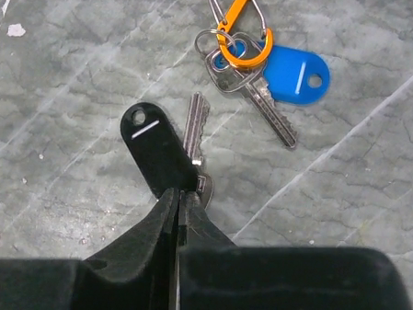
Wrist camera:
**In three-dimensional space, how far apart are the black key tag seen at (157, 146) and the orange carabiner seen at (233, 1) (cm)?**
About 7.1 cm.

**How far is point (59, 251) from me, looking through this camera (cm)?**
Roughly 17.1 cm from the viewpoint.

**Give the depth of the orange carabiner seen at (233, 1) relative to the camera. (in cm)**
The depth is 15.6 cm.

